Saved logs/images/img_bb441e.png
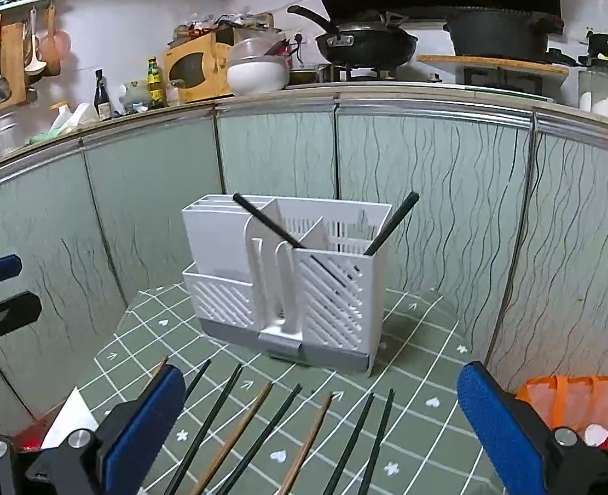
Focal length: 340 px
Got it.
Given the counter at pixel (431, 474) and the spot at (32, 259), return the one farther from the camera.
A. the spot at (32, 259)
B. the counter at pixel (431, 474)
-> A
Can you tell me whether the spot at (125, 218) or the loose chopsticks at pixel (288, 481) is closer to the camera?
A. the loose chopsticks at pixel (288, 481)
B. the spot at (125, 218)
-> A
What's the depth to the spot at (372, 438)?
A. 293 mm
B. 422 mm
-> A
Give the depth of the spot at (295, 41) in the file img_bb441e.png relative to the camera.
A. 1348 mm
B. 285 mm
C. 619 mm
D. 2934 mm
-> A
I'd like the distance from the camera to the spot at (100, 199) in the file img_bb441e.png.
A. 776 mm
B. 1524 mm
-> A
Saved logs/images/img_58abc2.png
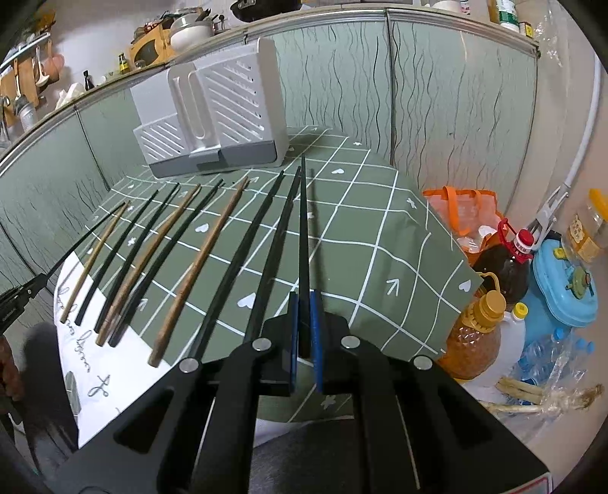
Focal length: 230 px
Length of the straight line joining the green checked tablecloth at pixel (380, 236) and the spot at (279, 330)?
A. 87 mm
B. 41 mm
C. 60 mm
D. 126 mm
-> D
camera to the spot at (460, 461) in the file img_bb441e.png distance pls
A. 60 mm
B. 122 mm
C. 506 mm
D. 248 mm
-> D
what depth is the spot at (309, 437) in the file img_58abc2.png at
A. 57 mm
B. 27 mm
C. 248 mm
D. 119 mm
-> D
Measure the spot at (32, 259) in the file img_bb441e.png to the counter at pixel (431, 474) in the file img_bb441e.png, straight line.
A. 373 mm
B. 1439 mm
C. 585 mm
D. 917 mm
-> D
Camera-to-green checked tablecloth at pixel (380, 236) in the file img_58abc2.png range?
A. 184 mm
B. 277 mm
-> A
